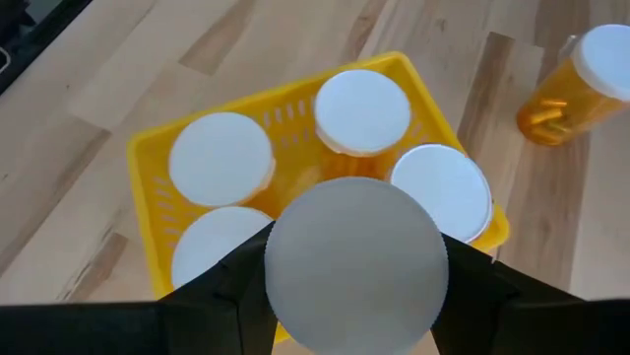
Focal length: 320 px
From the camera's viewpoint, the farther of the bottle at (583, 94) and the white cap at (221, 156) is the bottle.
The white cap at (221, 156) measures 4.5 cm across.
